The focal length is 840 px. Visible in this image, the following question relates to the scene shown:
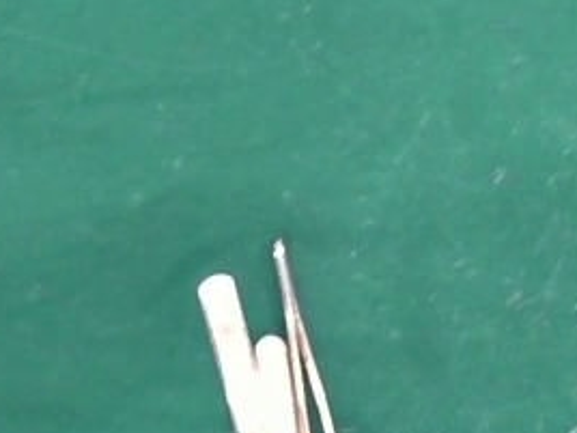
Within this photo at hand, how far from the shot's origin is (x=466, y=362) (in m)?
0.253

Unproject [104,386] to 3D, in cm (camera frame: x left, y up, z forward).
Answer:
(5.4, -5.0, 24.9)

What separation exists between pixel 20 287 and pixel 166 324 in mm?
43

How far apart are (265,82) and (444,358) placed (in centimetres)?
9.7

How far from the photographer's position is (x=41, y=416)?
249mm

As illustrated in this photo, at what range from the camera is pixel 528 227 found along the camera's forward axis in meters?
0.253

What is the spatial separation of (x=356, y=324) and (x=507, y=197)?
0.195 feet

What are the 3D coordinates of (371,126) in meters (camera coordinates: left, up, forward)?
(-0.024, 0.026, 0.249)

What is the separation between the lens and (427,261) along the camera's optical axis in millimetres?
252

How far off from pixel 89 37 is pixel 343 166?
0.258 feet

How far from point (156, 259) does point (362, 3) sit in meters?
0.094

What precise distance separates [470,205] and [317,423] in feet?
0.265

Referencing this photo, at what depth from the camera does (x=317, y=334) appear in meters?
0.252

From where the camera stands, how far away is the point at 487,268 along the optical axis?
25.2 centimetres

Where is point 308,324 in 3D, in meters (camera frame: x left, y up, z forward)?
(-0.006, -0.032, 0.251)

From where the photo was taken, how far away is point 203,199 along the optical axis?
248mm

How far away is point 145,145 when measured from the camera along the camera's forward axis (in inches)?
9.73

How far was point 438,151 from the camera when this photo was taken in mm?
250
